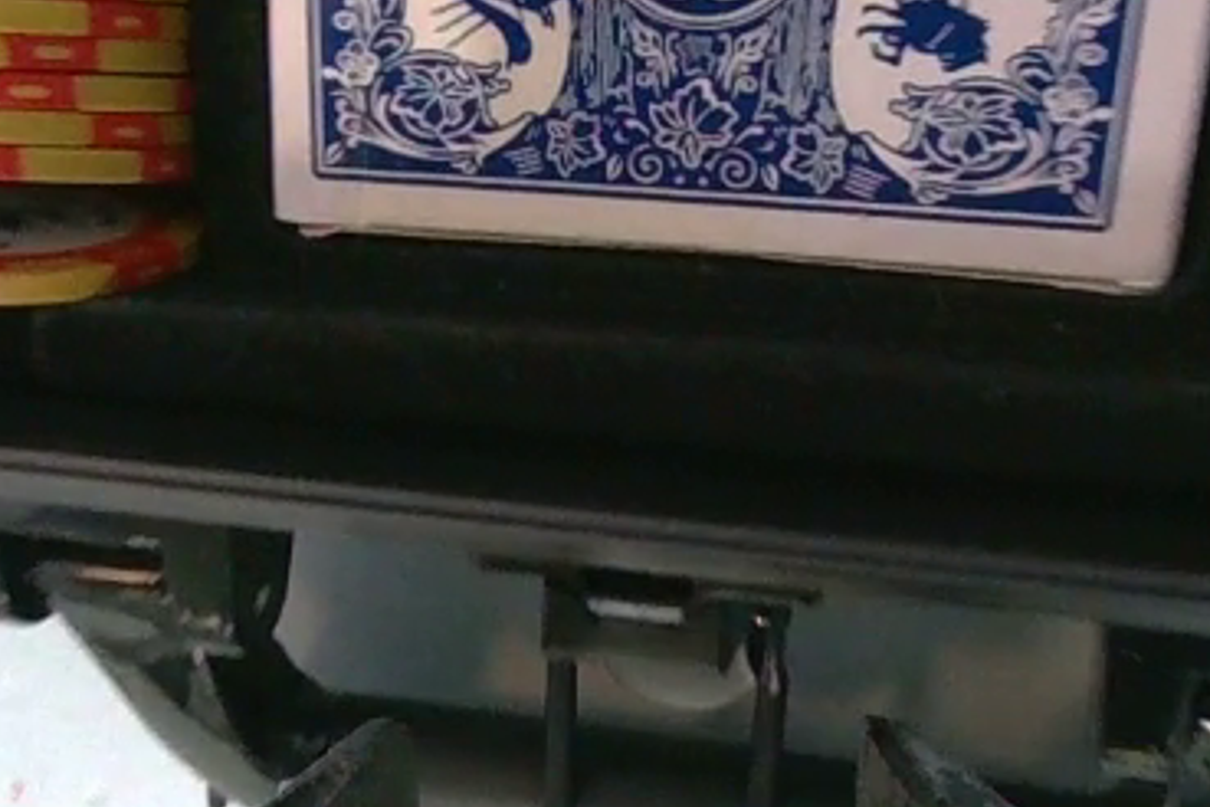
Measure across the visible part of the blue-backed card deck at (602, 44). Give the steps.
True span ≈ 8.9 cm
Opposite edges: (273, 44), (1208, 44)
Span in pixels = 1208 - 273 = 935 px
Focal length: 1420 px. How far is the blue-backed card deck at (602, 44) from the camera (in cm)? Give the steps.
Distance = focal length × true span / span in pixels = 1420 × 8.9 / 935 = 13.5 cm
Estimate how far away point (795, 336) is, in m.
0.131
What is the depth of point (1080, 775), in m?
0.161
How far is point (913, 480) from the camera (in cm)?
12.7
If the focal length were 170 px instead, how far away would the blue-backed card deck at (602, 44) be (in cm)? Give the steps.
Distance = focal length × true span / span in pixels = 170 × 8.9 / 935 = 1.6 cm
